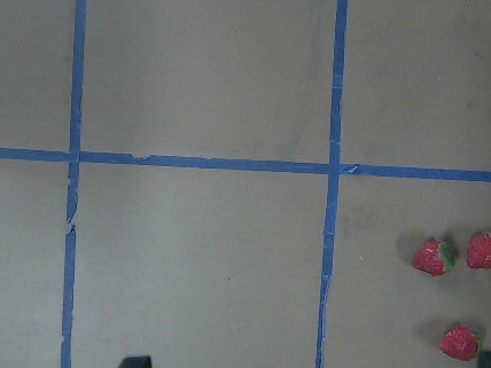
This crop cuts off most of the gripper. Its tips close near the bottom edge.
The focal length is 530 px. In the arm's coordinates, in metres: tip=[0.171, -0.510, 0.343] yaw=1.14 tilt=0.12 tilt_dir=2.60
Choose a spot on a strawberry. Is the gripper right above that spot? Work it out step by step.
Strawberry: at (434, 259)
Spot straight below the gripper: (283, 242)
Error right in the picture ≈ 0.132 m
Error up in the picture ≈ -0.015 m
Picture right, in the arm's axes = (cos(yaw), sin(yaw)) = (cos(1.14), sin(1.14)) = (0.418, 0.909)
Picture up, in the arm's axes = (-sin(yaw), cos(yaw)) = (-0.909, 0.418)
Move = error right × picture right + error up × picture up = 0.132 × (0.418, 0.909) + (-0.015) × (-0.909, 0.418) = (0.069, 0.114) m
New position = tip + move = (0.171, -0.510) + (0.069, 0.114) = (0.240, -0.396) m
Distance to move = √(0.069² + 0.114²) = 0.133 m
Lined up (within 0.02 m)? 0.133 ≥ 0.02, so no
